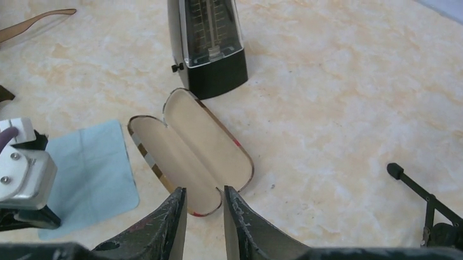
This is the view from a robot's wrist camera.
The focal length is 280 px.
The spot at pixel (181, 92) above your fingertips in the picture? Yes
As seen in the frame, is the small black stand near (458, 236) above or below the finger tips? Below
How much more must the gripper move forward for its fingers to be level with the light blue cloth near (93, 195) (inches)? 4.4
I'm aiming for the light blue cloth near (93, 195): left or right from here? left
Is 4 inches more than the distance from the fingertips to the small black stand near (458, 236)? No
